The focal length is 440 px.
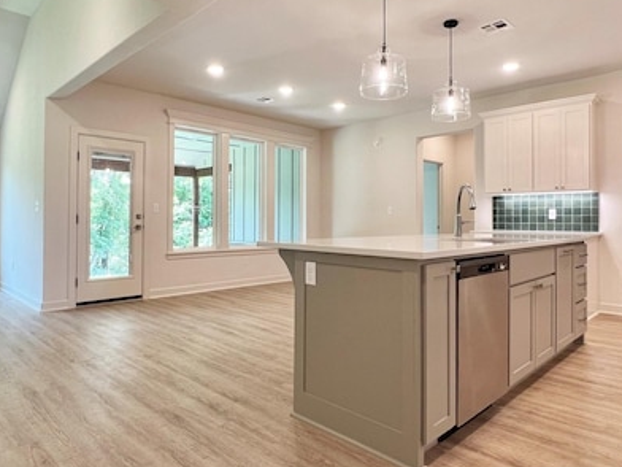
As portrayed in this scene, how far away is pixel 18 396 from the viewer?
2.59m

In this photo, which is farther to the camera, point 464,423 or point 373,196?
point 373,196

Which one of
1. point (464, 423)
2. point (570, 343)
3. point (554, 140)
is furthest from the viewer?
point (554, 140)

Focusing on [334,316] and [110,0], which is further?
[110,0]

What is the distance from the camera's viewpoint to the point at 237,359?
3325mm

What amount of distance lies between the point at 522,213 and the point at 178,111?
4915mm

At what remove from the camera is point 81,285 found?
543 cm

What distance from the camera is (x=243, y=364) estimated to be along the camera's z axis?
3213 mm

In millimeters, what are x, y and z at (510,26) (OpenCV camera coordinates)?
(1733, -1786, 3882)

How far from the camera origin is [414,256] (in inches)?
67.2

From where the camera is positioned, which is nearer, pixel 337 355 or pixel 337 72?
pixel 337 355

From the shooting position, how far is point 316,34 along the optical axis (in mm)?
4112

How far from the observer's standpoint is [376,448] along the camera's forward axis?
6.31 feet

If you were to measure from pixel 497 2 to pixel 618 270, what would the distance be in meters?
3.28

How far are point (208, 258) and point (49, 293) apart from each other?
2.19m

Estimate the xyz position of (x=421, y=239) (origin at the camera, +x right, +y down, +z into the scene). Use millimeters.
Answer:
(709, 45, 2794)

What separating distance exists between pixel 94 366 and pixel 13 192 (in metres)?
4.41

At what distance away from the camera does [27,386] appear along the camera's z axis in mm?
2751

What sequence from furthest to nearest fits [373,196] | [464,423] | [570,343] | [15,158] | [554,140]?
[373,196], [15,158], [554,140], [570,343], [464,423]

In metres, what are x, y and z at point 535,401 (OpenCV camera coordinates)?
(1.34, 1.00, 2.54)

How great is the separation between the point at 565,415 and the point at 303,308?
1.55m

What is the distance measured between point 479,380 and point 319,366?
805 mm

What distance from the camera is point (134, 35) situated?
137 inches
